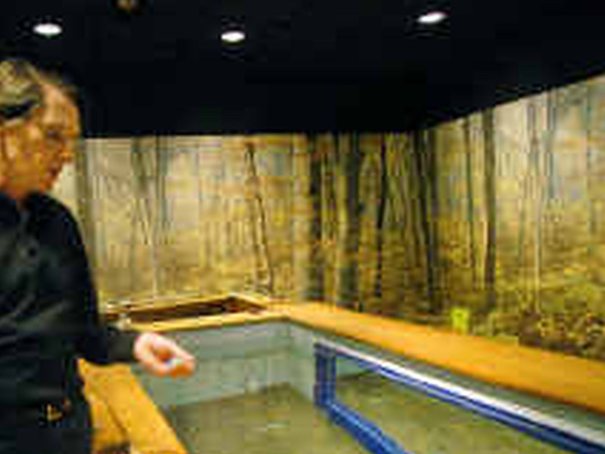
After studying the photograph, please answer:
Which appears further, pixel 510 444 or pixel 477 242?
pixel 477 242

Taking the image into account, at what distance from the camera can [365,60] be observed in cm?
395

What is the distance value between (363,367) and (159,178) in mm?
2578

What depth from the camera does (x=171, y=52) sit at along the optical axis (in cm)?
336

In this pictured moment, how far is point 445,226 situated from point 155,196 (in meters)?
3.02

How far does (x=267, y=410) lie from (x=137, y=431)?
1.65m

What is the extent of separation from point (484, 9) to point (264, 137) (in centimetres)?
230

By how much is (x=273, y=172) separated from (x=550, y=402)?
3.40 metres

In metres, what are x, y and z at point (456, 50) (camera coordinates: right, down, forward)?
(1.25, -1.45, 3.87)

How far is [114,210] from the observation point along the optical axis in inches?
165

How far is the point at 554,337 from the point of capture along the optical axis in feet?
12.5

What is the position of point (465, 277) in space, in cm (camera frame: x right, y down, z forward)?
(165, 53, 473)

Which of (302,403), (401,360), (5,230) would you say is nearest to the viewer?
(5,230)

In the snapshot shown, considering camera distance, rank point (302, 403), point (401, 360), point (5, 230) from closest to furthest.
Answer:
point (5, 230) < point (401, 360) < point (302, 403)

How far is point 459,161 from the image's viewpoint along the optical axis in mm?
4658

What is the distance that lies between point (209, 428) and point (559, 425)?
85.9 inches

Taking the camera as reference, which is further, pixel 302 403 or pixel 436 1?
pixel 302 403

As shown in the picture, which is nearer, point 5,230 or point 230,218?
point 5,230

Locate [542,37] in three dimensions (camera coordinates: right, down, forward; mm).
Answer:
(1767, -1403, 3546)

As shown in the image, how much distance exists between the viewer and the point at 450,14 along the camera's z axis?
313 centimetres

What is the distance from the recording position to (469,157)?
4534mm

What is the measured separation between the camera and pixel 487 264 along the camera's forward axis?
175 inches

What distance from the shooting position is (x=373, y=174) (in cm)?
512
